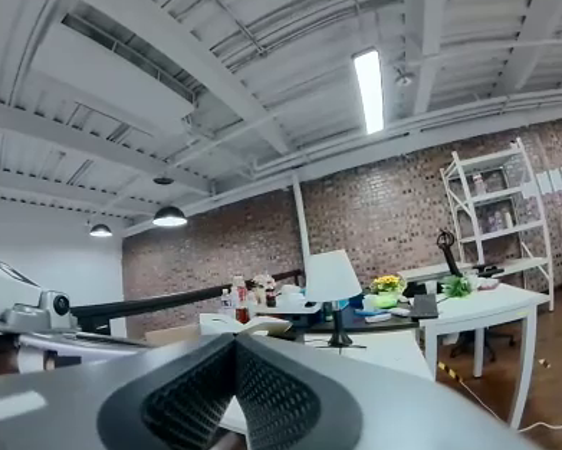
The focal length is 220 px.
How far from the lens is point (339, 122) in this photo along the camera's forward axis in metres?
3.15

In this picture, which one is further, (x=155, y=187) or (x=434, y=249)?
(x=155, y=187)

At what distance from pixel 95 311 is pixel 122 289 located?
18.963 ft

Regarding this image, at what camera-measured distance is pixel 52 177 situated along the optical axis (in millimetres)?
2628

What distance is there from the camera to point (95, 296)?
4231mm

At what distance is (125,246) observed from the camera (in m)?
5.55

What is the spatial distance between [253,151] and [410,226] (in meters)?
2.66

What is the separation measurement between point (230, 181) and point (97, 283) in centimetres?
446.2

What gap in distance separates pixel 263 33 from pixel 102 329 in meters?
7.52

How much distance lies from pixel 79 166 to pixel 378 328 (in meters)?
4.44

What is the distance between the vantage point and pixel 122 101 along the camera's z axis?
1493 mm

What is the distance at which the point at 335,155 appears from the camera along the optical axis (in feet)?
11.41

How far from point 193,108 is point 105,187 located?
10.892ft

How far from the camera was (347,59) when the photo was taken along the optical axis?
2.00 metres

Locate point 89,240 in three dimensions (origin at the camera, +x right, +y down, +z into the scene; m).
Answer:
(-4.939, 0.422, 4.344)

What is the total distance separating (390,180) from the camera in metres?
3.13

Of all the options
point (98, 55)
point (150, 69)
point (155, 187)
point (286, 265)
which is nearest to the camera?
point (98, 55)

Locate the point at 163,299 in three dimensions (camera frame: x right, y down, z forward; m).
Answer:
(-0.676, 0.445, 1.112)

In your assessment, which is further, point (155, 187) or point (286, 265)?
point (155, 187)

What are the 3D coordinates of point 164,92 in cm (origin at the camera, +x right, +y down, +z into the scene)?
(-99.2, -119.9, 158.3)

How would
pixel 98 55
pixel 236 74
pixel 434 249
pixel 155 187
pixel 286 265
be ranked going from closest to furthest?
pixel 98 55 → pixel 236 74 → pixel 434 249 → pixel 286 265 → pixel 155 187

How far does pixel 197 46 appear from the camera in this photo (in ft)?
4.67

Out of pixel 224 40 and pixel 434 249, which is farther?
pixel 434 249
